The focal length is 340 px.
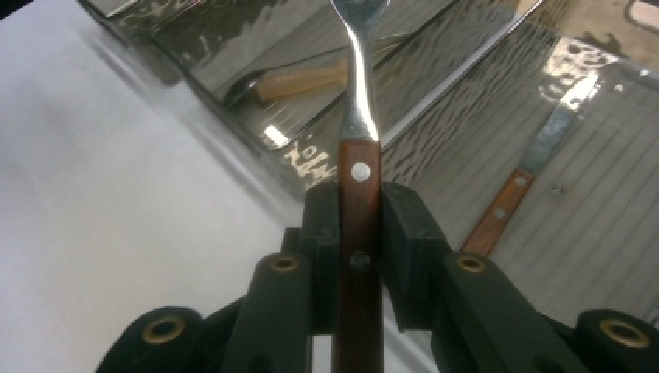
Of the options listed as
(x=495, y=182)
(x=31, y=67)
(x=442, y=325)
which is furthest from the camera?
(x=31, y=67)

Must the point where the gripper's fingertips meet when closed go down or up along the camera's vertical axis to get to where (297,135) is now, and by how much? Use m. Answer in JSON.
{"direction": "up", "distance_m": 0.034}

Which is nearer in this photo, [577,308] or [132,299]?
[577,308]

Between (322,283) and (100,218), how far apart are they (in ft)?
0.89

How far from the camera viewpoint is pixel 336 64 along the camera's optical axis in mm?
291

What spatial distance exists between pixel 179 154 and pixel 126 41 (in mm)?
100

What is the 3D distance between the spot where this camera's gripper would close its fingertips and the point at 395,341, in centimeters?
12.8

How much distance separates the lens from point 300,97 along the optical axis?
0.951ft

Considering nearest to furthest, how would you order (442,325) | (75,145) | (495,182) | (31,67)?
1. (442,325)
2. (495,182)
3. (75,145)
4. (31,67)

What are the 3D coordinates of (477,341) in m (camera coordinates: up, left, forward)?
(-0.024, -0.023, 0.051)

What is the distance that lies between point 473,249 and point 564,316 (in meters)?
0.06

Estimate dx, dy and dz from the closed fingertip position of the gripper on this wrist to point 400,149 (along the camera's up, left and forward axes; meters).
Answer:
(0.026, -0.030, 0.071)

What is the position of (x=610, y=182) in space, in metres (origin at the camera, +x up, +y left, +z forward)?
(0.003, -0.186, 0.222)

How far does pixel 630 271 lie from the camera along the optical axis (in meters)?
0.20

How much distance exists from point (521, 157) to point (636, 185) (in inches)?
2.76

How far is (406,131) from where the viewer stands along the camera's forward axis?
17.4 cm

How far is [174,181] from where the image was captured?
0.28 metres

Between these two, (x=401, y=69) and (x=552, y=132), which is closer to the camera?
(x=401, y=69)

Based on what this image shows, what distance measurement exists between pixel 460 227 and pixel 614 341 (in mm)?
177

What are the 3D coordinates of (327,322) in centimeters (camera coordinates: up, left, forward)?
(-2.9, 0.0, 7.2)

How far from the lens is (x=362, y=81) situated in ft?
0.30

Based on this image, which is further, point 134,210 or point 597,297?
point 134,210

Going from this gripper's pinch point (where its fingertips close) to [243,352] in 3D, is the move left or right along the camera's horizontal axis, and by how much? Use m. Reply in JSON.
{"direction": "left", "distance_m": 0.021}

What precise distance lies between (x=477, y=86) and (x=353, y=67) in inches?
5.80

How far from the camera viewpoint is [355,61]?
94mm

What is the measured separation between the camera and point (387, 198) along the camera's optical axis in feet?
0.28

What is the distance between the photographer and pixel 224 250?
24.2cm
